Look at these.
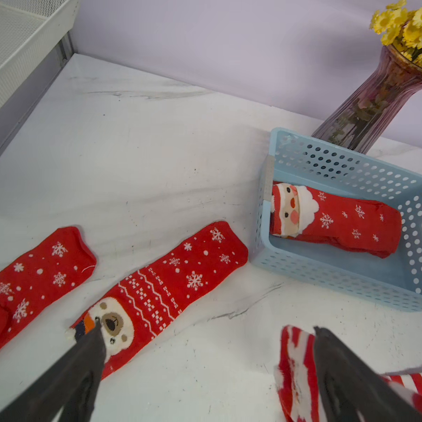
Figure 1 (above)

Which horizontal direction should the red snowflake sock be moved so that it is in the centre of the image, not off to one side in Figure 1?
left
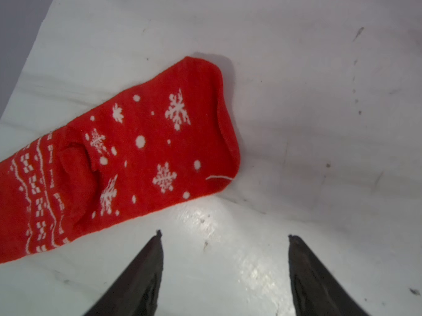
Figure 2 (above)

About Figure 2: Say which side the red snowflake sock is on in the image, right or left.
left
